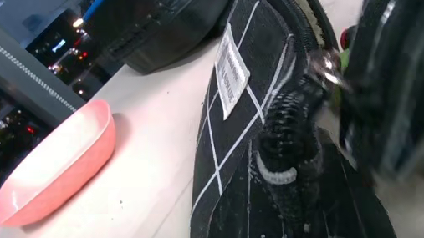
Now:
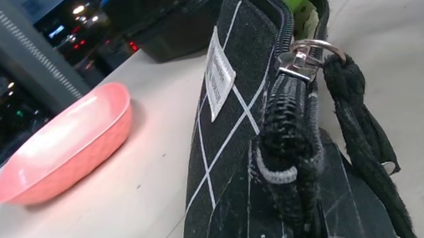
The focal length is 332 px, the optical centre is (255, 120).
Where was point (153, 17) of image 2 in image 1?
[131, 31]
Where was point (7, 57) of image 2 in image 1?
[3, 79]
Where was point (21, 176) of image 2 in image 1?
[13, 199]
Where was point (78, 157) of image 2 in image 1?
[63, 177]
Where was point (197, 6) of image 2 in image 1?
[170, 18]
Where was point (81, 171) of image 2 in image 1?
[69, 190]
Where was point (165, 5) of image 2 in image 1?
[140, 19]
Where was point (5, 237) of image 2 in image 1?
out of view
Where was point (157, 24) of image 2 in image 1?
[136, 38]
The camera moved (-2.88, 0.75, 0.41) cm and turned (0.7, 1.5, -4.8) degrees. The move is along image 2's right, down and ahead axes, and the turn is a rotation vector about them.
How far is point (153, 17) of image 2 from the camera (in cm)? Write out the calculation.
Same point in image 1: (131, 31)
Lens distortion: small
Corrected for the turn = (131, 31) rotated by (-0.7, -1.5, 4.8) degrees = (129, 24)
Shift in x = 129 - 153 = -24 px
Pixels from centre = 129 - 255 = -126 px
Depth = (focal length × move right - pixels from centre × move ahead) / shift = (332 × (-2.88) - (-126) × 0.41) / (-24) = (-956.16 - (-51.66)) / (-24) = -904.5 / (-24) = 37.7 cm
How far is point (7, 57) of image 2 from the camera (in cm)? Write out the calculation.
Same point in image 1: (3, 79)
Lens distortion: too large to triangulate
Depth ≈ 67.7 cm
